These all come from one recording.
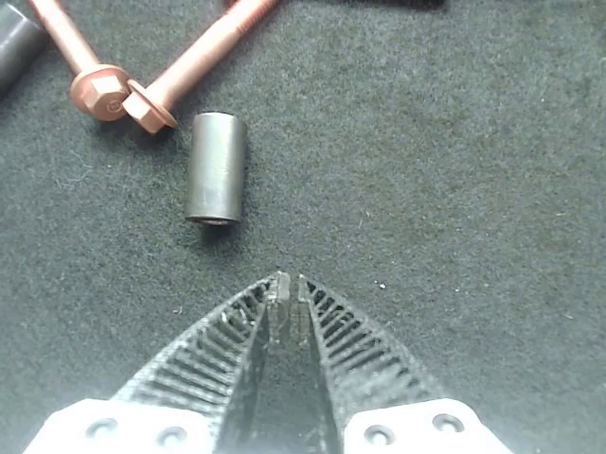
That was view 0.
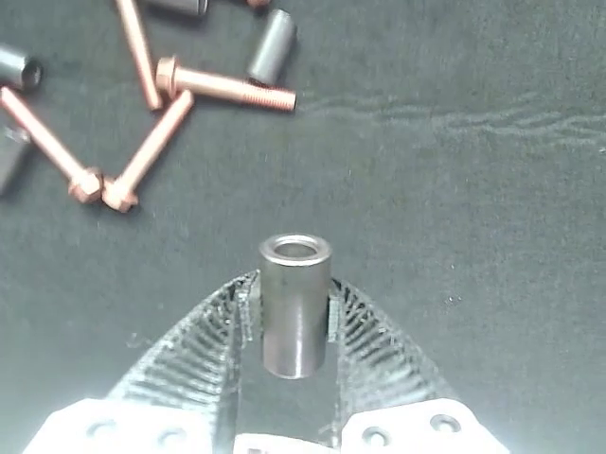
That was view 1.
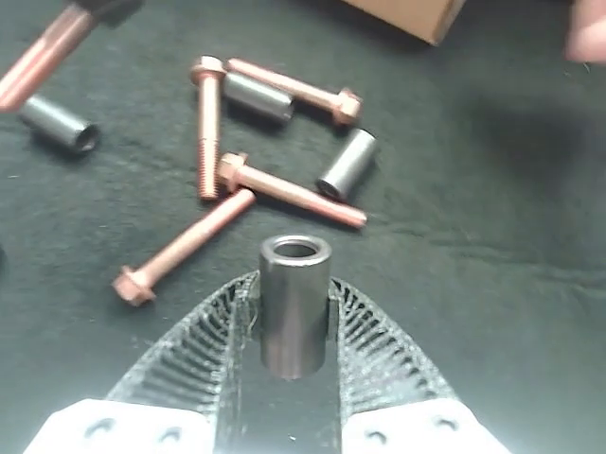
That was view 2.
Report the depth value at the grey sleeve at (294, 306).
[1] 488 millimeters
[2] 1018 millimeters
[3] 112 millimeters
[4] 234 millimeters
[3]
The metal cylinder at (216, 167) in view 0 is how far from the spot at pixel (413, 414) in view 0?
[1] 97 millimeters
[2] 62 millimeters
[1]
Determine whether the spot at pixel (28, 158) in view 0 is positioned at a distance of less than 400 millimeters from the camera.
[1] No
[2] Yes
[2]
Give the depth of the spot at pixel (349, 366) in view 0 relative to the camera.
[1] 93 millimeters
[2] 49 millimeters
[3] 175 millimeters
[1]
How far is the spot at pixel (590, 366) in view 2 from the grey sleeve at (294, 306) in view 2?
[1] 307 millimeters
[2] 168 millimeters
[2]
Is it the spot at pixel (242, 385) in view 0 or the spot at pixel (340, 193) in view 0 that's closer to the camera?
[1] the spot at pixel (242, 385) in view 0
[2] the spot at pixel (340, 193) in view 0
[1]
